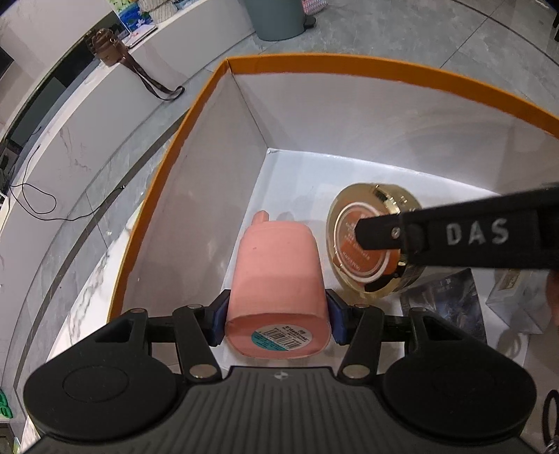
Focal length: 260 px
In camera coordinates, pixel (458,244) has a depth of 6.3 cm.
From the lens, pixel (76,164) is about 83.0 cm away.
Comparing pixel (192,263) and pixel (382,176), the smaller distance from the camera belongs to pixel (192,263).
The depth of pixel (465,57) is 70.3 cm.
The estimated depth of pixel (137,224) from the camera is 11.7 cm.
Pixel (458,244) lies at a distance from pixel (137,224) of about 13.6 cm.
